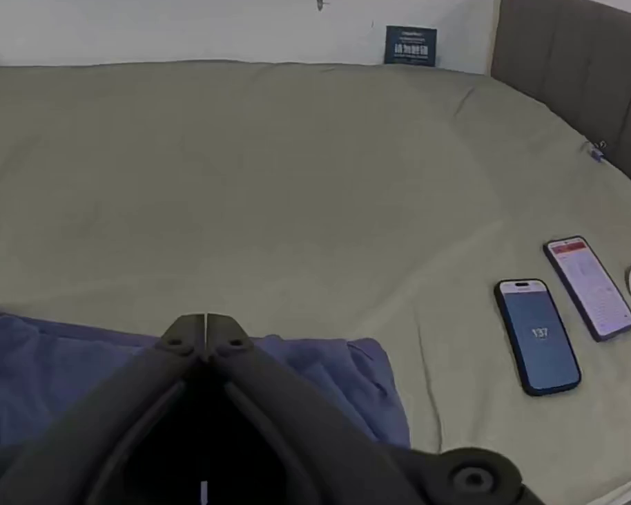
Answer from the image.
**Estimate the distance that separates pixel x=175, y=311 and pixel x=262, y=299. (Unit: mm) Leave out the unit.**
91

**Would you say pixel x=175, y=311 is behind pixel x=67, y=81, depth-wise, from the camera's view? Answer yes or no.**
No

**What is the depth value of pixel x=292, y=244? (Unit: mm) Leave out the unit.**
478

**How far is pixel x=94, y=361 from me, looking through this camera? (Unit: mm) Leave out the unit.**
303

